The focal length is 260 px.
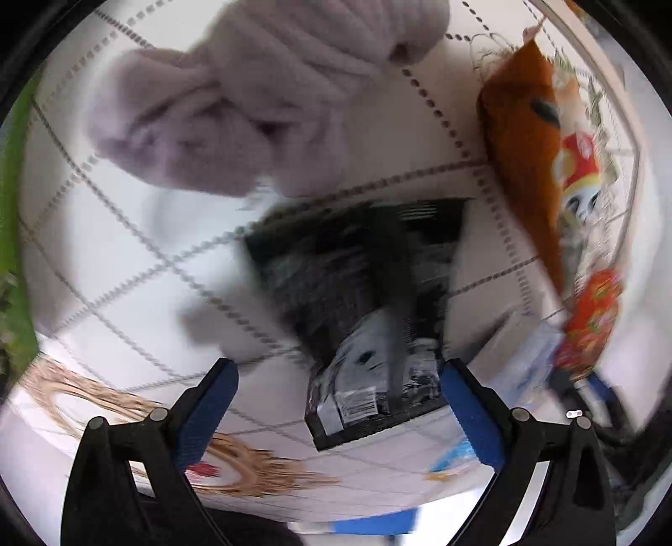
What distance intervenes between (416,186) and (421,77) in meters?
0.042

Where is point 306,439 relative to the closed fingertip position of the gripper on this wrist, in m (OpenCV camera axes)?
(-0.022, 0.073, 0.025)

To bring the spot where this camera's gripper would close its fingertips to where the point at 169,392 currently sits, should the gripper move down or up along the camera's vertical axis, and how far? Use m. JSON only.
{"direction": "down", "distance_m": 0.028}

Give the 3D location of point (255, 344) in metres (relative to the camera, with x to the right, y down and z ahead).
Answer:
(-0.037, 0.026, 0.109)

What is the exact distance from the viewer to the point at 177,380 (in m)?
0.115

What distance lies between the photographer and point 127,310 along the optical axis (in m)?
0.092

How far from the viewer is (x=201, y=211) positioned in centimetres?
7.9

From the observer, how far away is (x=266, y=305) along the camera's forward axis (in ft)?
0.328

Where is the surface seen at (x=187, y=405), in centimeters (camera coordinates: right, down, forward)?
(-5.1, 4.1, 7.0)

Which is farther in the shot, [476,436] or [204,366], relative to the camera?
[204,366]

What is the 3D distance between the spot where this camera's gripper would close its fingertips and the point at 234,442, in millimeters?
110

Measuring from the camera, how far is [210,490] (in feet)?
0.675

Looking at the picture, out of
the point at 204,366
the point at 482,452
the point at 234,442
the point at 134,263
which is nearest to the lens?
the point at 482,452

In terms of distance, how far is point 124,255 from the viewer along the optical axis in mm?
80

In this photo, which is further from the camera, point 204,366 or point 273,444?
point 273,444

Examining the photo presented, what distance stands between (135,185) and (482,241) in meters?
0.143

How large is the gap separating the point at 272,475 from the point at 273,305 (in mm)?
190

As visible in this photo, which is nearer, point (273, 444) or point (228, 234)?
point (228, 234)

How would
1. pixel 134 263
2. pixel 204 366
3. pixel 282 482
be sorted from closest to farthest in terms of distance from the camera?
pixel 134 263 < pixel 204 366 < pixel 282 482

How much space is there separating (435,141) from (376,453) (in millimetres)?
218

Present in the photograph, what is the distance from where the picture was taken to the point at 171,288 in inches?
3.57

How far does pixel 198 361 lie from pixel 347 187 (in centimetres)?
10.5

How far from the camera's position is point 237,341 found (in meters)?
0.107

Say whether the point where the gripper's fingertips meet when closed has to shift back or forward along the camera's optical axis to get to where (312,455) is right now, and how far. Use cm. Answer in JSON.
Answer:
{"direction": "forward", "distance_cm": 3.9}

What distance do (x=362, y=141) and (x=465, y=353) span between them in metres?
0.122

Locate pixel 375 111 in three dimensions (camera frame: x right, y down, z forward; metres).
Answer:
(0.012, -0.057, 0.070)

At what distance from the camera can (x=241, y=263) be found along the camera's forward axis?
0.296 ft
